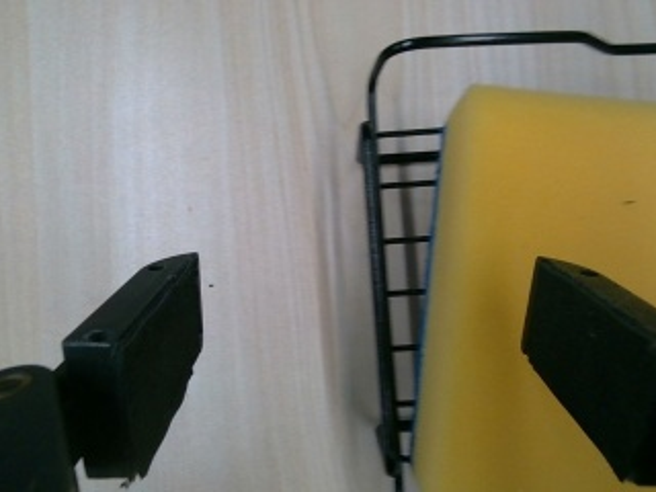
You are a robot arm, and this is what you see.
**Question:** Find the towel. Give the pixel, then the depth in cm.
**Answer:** No towel in this image

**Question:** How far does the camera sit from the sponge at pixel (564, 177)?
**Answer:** About 11 centimeters

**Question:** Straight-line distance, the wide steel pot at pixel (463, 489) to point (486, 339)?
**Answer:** Wide steel pot not visible

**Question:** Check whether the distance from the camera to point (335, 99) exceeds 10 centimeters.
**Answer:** Yes

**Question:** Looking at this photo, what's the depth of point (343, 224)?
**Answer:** About 18 centimeters

